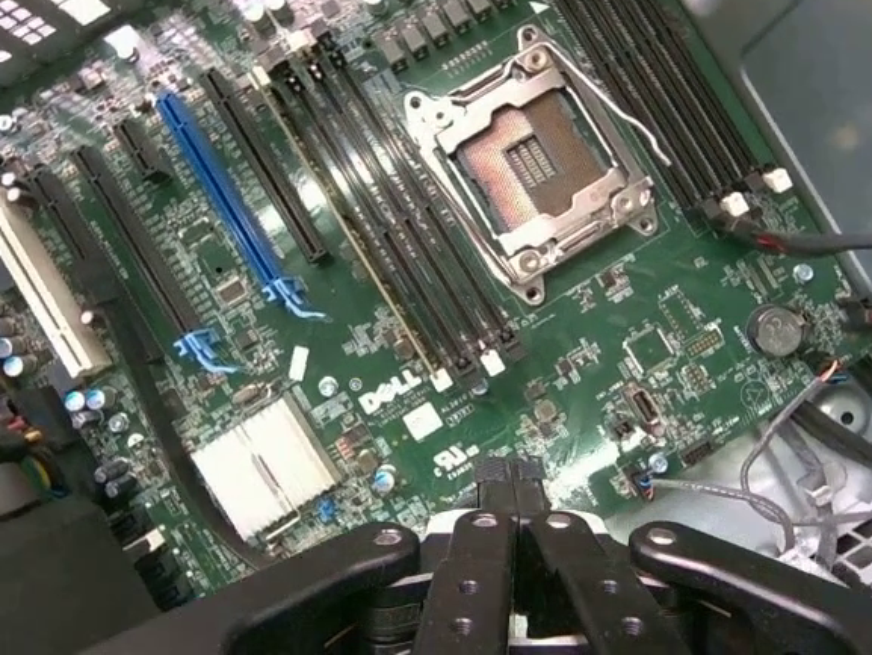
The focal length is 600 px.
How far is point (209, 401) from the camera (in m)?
0.247
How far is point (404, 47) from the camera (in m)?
0.250
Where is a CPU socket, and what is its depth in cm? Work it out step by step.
Position in the image: (535, 170)
Edge pixels: (478, 77), (583, 248)
Apparent size = √((583 − 478)² + (248 − 77)²) = 201 px
Physical size ≈ 8.3 cm
Distance = focal length × physical size / apparent size = 600 × 8.3 / 201 = 24.8 cm
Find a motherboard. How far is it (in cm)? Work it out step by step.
Position in the image: (357, 223)
Edge pixels: (89, 445), (706, 48)
Apparent size = √((706 − 89)² + (445 − 48)²) = 734 px
Physical size ≈ 30.9 cm
Distance = focal length × physical size / apparent size = 600 × 30.9 / 734 = 25.3 cm
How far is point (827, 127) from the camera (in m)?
0.220
